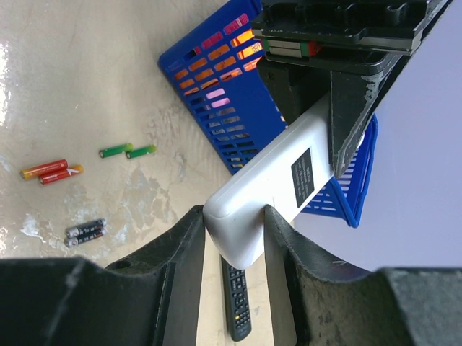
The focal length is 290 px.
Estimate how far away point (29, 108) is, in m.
0.30
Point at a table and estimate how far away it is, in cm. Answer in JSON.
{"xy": [86, 78], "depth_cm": 34.4}
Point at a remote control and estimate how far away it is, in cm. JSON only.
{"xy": [237, 303], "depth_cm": 49.2}
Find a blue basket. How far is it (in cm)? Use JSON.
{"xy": [217, 108], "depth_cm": 42.6}
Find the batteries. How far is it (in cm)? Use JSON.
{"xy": [126, 148], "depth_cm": 37.0}
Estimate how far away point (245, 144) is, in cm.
45.9
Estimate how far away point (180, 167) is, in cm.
44.6
